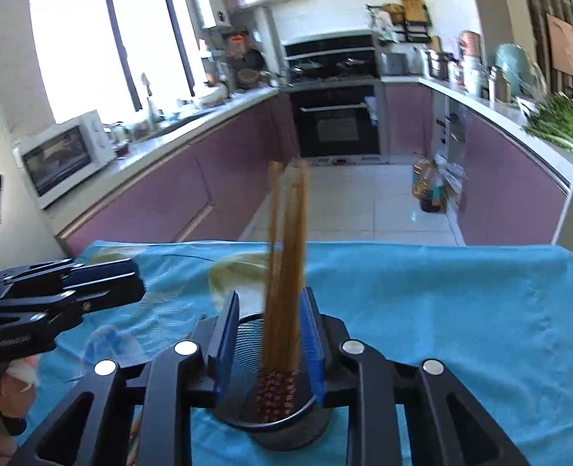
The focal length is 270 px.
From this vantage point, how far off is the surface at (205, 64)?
1.932 m.
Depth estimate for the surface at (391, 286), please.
0.291 m.
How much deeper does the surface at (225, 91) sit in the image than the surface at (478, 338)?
1.827 m.
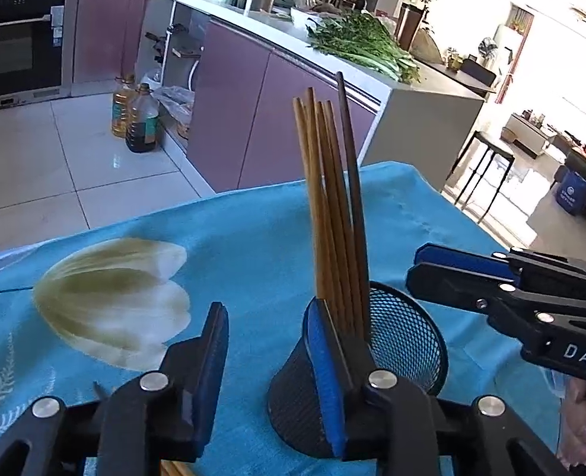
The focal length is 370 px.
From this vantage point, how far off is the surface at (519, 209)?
2.944 m.
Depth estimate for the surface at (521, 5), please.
4.107 m.
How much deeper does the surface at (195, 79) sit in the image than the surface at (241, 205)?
1.116 m.
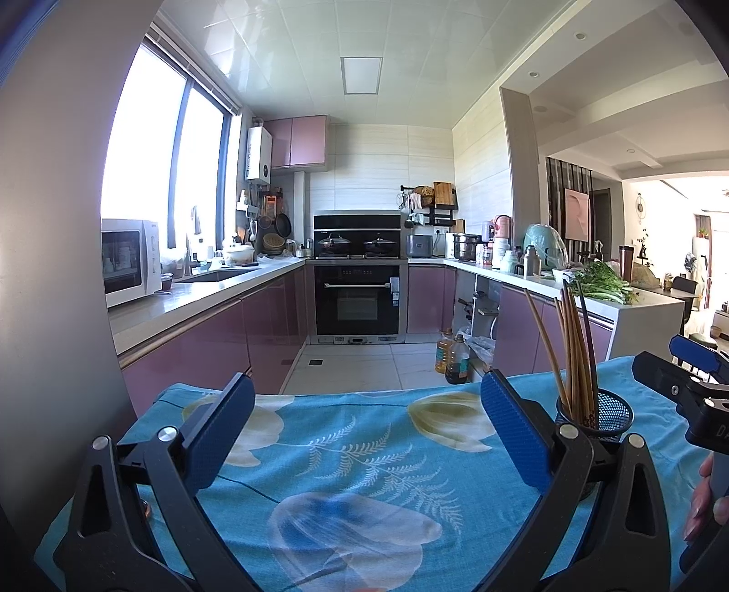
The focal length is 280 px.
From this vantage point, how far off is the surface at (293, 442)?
0.295 m.
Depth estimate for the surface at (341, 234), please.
2.661 m.
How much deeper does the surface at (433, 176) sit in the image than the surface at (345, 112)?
0.456 m.
